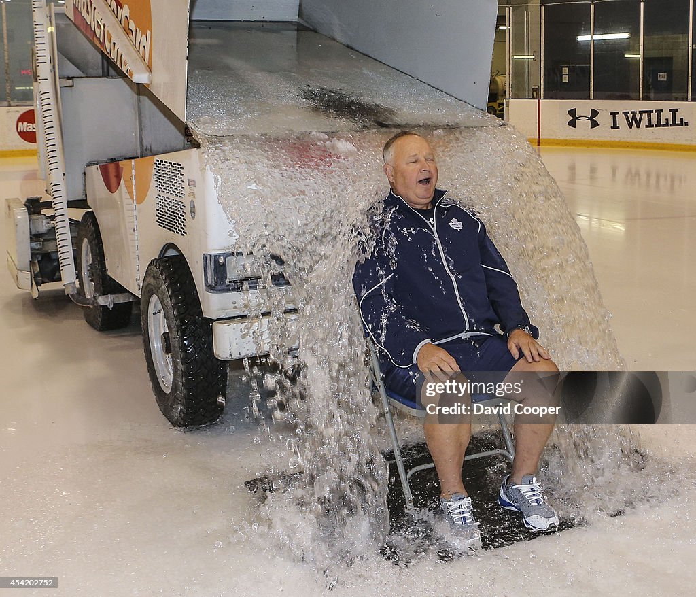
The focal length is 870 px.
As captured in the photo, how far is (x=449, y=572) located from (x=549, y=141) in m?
17.2

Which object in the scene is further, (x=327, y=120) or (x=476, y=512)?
(x=327, y=120)

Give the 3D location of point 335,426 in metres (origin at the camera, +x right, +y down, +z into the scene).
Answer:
(-0.04, 0.44, 2.96)

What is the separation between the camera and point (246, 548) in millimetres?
2572

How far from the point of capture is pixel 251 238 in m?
3.02

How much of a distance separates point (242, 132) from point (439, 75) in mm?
1331

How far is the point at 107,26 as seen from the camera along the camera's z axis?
3949mm

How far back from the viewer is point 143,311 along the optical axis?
145 inches

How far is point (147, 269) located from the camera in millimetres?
3545

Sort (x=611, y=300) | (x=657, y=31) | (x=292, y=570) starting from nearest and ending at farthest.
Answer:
(x=292, y=570), (x=611, y=300), (x=657, y=31)

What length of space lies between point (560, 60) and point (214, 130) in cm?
1738

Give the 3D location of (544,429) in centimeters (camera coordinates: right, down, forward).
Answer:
(60, 40, 265)

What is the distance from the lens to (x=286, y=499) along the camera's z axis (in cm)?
284

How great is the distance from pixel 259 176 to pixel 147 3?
0.91 m

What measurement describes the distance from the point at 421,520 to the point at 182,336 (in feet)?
3.88

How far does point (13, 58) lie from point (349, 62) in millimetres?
14493

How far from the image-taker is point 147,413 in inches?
148

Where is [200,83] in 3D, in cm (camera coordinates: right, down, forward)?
(-65, -94, 380)

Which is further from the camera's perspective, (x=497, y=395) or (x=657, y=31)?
(x=657, y=31)

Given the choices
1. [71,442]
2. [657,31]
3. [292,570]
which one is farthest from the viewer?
[657,31]

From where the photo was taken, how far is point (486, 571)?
2.38 metres

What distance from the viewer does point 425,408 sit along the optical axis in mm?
2555

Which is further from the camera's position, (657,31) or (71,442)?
(657,31)
